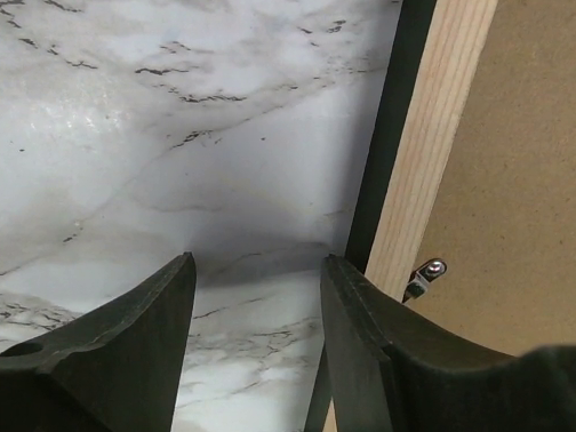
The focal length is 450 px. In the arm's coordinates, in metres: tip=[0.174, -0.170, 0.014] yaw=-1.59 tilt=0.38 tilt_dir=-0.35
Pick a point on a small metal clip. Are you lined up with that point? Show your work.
Small metal clip: at (433, 269)
Going straight down, the gripper lands at: (260, 259)
Offset right in the picture: about 0.057 m
Offset up in the picture: about -0.002 m
Picture right, in the arm's axes = (cos(yaw), sin(yaw)) = (cos(-1.59), sin(-1.59)) = (-0.019, -1.000)
Picture up, in the arm's axes = (-sin(yaw), cos(yaw)) = (1.000, -0.019)
Move = offset right * picture right + offset up * picture up = 0.057 * (-0.019, -1.000) + (-0.002) * (1.000, -0.019) = (-0.003, -0.057) m
Target = tip + move = (0.174, -0.170) + (-0.003, -0.057) = (0.171, -0.227) m
Length of the move = sqrt((-0.003)^2 + (-0.057)^2) = 0.057 m
Lined up (within 0.02 m)? 0.057 >= 0.02, so no
